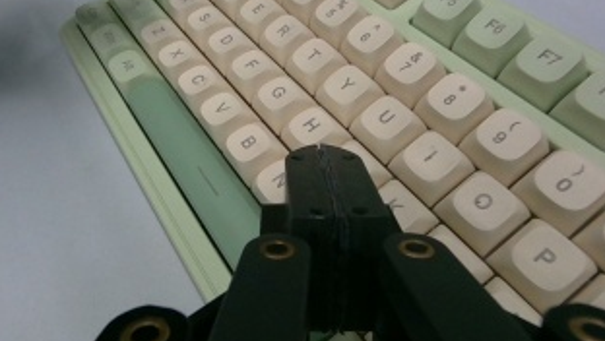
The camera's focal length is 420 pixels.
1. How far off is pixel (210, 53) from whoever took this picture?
16.6 cm.
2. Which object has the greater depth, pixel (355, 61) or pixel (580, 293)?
Pixel (355, 61).
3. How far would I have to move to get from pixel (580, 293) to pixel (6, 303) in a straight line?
18.6 cm.
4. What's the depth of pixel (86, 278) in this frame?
15.6 cm.
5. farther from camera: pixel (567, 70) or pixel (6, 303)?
Pixel (6, 303).
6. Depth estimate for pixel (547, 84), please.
12.3 cm.
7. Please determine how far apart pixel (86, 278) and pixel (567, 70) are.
17.5 cm.
